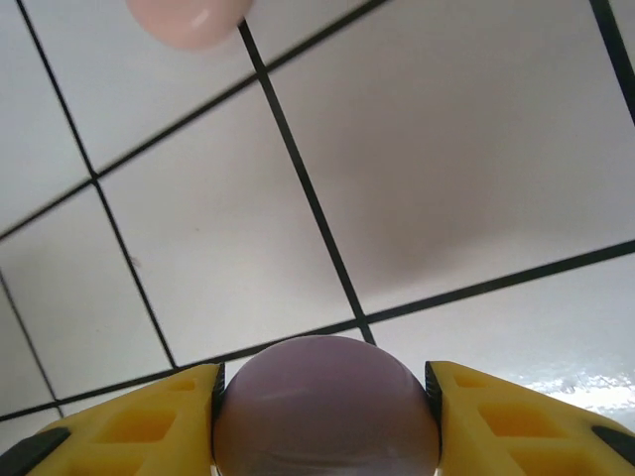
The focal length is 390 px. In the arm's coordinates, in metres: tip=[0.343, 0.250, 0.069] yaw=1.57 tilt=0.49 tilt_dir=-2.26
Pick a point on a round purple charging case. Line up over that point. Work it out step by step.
Round purple charging case: pixel (325, 412)
Where the gripper would land: (325, 386)
Offset right in the image ≈ 0.005 m
Offset up in the image ≈ 0.002 m
Image right, in the arm's axes = (cos(yaw), sin(yaw)) = (cos(1.57), sin(1.57)) = (0.001, 1.000)
Image up, in the arm's axes = (-sin(yaw), cos(yaw)) = (-1.000, 0.001)
Move = offset right × image right + offset up × image up = 0.005 × (0.001, 1.000) + 0.002 × (-1.000, 0.001) = (-0.002, 0.005) m
Goal = tip + move = (0.343, 0.250) + (-0.002, 0.005) = (0.341, 0.255) m
Distance to move = √((-0.002)² + 0.005²) = 0.005 m
Lined up before moving (within 0.02 m)? 0.005 < 0.02, so yes
